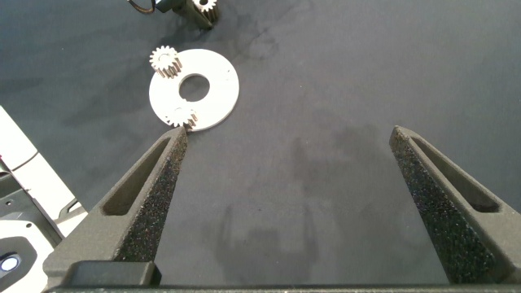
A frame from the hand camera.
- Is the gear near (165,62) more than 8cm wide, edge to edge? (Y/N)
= N
